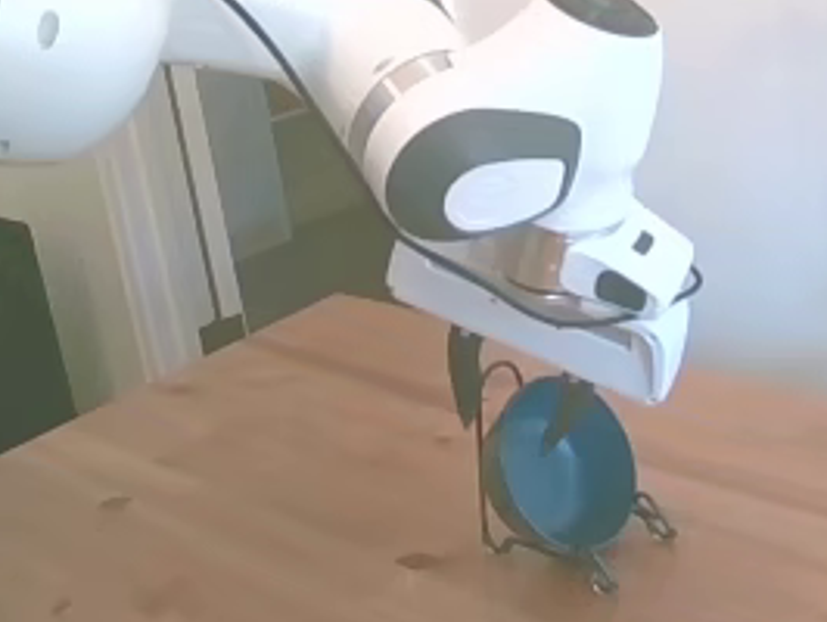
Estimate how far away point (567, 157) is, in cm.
64.7
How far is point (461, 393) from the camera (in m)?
0.84
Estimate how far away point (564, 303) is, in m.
0.76
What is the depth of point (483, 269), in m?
0.78
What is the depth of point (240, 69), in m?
0.67
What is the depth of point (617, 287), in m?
0.72
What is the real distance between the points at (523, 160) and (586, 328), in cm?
17.3
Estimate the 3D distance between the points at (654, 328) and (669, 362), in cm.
2.8
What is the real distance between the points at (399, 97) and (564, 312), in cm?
20.6
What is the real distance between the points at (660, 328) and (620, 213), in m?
0.07
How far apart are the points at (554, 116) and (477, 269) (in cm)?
17.0
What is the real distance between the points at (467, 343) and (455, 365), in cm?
2.4
